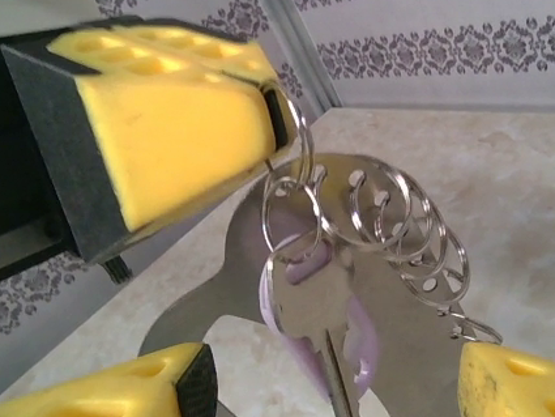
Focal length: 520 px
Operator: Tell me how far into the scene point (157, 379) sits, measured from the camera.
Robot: The camera is 3.1 in from point (157, 379).
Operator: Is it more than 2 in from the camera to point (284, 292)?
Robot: Yep
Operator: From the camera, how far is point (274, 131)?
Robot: I'd say 4.4 in.
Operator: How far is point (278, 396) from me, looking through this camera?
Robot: About 17.9 in.
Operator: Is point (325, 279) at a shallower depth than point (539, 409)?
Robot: Nope
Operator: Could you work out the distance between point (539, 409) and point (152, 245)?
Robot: Straight line: 30.4 in.
